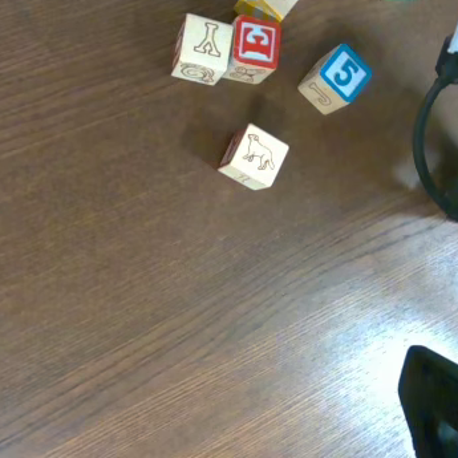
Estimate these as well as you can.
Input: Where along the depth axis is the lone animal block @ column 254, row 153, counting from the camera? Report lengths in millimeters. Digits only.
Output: 268
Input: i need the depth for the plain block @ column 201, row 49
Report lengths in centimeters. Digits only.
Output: 26.2
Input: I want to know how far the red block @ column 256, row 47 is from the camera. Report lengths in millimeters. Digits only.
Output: 270
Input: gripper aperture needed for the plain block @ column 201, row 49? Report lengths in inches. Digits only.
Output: 1.3
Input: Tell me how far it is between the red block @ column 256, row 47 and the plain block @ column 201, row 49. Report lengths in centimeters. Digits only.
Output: 3.7
